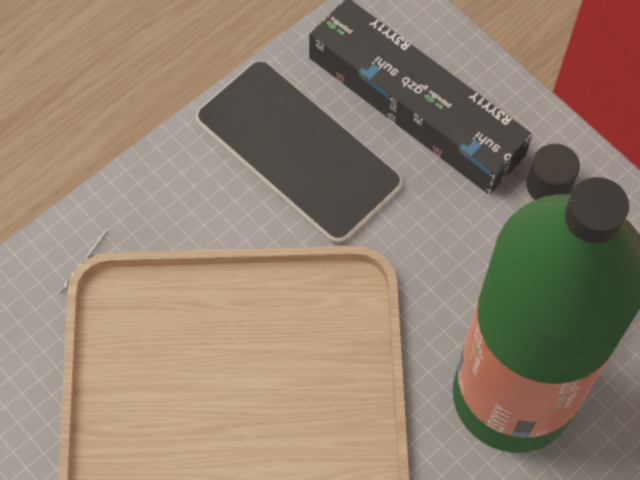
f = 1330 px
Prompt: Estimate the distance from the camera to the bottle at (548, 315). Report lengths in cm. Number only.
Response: 71.8

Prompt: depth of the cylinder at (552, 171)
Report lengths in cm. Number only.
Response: 98.5

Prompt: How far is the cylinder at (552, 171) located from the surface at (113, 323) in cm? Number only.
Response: 34.1

